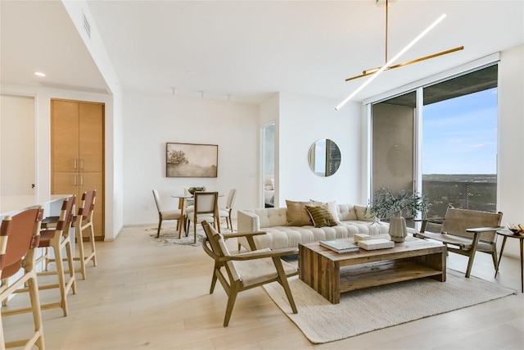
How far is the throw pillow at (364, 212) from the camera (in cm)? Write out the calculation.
Opposite edges: (353, 205), (375, 220)
Actual size ≈ 44.9 cm
Apparent size = sqrt((375 - 353)^2 + (220 - 205)^2) = 27 px
Focal length ≈ 250 px
Depth = focal length * actual size / apparent size = 250 * 44.9 / 27 = 415.7 cm
